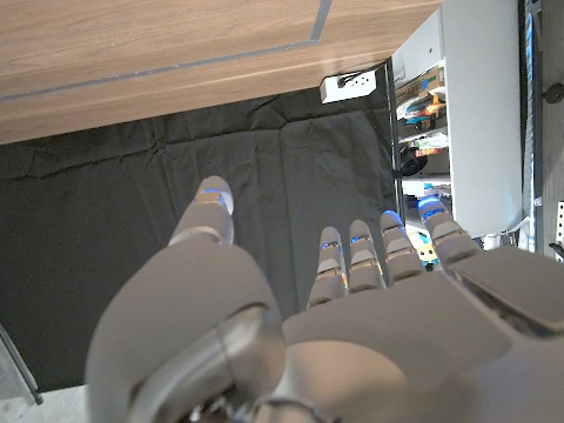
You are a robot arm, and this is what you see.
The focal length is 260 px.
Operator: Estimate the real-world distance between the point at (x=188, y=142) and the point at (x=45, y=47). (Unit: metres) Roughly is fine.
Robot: about 0.48 metres
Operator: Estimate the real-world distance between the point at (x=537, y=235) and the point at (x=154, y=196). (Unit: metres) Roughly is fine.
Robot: about 2.21 metres
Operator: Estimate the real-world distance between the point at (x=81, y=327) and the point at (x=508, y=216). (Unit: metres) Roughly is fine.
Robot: about 2.20 metres
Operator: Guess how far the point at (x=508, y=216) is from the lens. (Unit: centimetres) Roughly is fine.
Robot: about 150 centimetres
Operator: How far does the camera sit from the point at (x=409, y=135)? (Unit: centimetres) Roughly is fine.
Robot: about 179 centimetres
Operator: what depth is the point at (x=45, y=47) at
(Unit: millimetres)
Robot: about 383 millimetres
